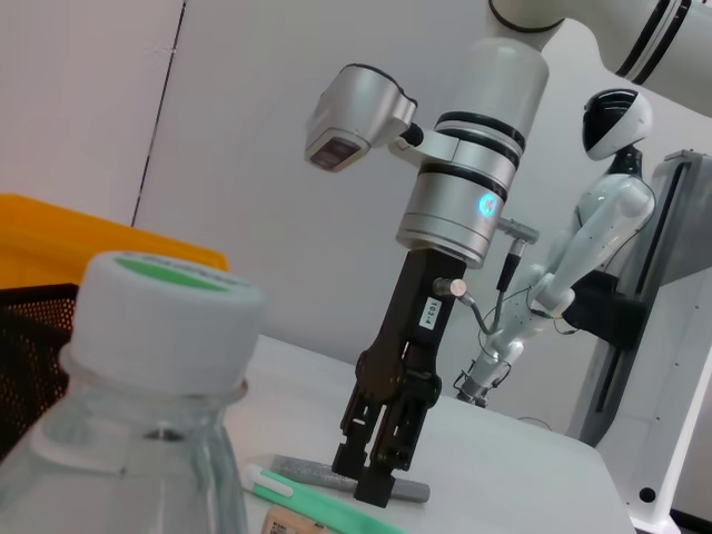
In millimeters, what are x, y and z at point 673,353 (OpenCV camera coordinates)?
(878, 226, 1849)

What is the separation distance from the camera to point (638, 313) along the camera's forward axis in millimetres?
1888

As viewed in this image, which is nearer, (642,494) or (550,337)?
(642,494)

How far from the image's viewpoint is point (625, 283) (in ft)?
6.357

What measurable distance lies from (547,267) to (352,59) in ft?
4.521

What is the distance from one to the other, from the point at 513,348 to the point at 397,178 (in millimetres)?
1205

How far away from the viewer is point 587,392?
2.027 meters

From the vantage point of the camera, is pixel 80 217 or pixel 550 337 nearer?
pixel 80 217

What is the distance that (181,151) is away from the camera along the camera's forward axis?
83.9 cm

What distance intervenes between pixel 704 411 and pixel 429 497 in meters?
2.628

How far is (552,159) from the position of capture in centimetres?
247.7

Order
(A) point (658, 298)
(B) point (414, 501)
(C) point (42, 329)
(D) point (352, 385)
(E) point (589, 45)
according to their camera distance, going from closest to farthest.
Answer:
(C) point (42, 329), (B) point (414, 501), (D) point (352, 385), (A) point (658, 298), (E) point (589, 45)

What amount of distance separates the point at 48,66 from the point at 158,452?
589 millimetres

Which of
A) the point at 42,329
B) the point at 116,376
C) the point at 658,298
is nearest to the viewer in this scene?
the point at 116,376

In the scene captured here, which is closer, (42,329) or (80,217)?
(42,329)

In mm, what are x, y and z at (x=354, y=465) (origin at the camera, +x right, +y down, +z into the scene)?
(4, 125, 435)

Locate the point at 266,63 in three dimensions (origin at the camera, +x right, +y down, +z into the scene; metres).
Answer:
(-0.098, -0.246, 0.813)

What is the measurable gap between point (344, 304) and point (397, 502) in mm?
385

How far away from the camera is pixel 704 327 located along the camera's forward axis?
1.813 metres

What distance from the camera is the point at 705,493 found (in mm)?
2726

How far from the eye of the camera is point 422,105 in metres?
0.796

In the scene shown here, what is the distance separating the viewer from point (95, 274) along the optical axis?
114 millimetres

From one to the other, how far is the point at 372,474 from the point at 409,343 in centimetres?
8.5
